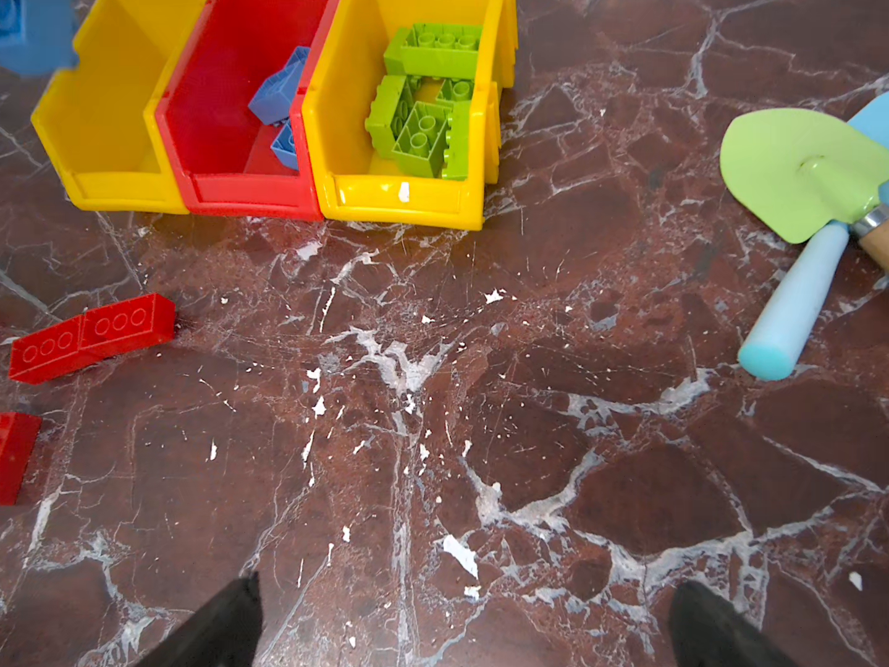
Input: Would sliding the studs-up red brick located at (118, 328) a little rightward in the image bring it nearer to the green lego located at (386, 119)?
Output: Yes.
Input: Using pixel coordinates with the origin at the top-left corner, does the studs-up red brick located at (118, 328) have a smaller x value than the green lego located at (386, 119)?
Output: Yes.
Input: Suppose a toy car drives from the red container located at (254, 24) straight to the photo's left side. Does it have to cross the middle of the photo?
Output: No.
